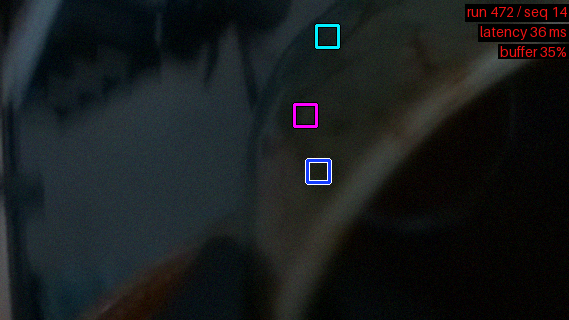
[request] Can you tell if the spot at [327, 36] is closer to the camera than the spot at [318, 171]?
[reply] no
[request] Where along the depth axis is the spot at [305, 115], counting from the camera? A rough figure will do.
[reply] approx. 4 inches
